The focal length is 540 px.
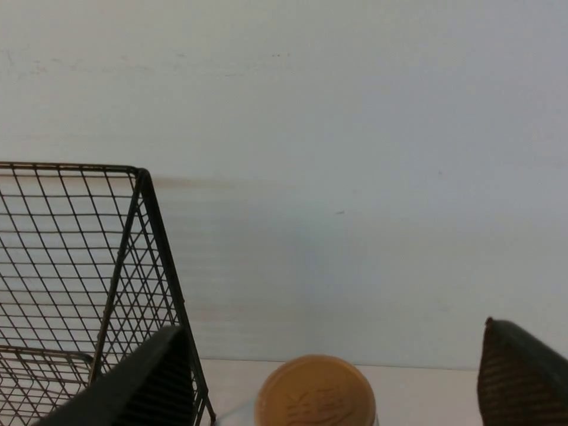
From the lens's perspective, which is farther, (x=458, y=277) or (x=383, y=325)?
(x=383, y=325)

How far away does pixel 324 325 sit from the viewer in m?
0.439

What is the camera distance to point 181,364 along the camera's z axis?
0.112m

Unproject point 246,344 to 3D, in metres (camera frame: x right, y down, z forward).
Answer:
(-0.033, 0.115, 0.470)

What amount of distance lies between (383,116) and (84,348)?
0.344 m

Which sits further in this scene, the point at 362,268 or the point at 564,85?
the point at 362,268

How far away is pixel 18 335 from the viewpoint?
0.487m

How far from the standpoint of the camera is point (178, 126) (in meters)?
0.336

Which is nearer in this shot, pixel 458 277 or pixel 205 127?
pixel 205 127

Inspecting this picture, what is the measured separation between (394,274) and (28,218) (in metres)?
0.268

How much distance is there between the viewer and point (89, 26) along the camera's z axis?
0.996 ft

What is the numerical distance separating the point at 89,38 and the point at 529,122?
0.827 feet

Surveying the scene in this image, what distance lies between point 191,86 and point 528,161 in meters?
0.205

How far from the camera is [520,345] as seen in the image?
98mm

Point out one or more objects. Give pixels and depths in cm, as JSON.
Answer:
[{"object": "tan cap", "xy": [314, 390], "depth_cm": 14.4}]

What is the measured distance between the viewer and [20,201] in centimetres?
39.0

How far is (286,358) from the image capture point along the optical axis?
0.477 metres

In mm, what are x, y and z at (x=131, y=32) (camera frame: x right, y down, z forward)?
(-83, -98, 302)
